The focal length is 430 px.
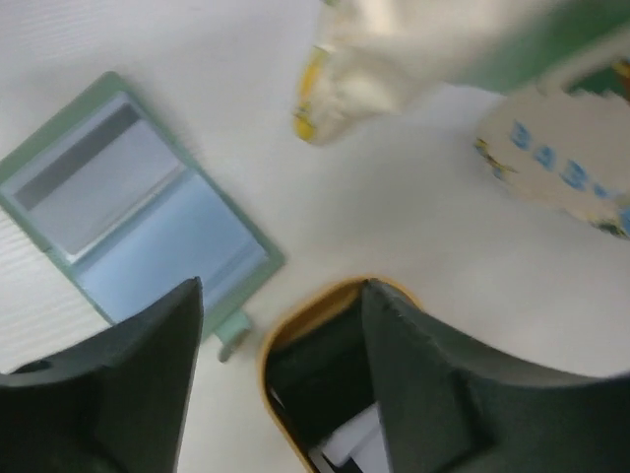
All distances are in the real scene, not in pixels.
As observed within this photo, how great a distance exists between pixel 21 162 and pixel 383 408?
0.815ft

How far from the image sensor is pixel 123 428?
0.074 m

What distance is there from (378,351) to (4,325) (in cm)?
22.9

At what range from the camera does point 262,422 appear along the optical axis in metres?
0.256

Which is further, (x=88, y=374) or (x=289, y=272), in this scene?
(x=289, y=272)

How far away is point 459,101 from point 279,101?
0.422 feet

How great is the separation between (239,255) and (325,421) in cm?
10.8

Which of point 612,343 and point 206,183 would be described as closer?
point 206,183

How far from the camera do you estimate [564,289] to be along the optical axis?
0.306 meters

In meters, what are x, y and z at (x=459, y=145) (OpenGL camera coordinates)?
(0.100, 0.064, -0.305)

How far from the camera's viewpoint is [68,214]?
24.2cm

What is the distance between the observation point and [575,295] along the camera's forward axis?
30.7cm

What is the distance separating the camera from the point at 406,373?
9.5 cm

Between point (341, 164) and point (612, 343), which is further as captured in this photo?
point (612, 343)

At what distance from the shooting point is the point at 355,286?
0.264m

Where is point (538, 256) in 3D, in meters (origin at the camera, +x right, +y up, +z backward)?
(0.155, -0.014, -0.306)

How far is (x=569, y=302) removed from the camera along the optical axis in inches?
12.05

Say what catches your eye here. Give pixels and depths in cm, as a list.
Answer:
- oval wood tray [288, 326]: 25.0 cm
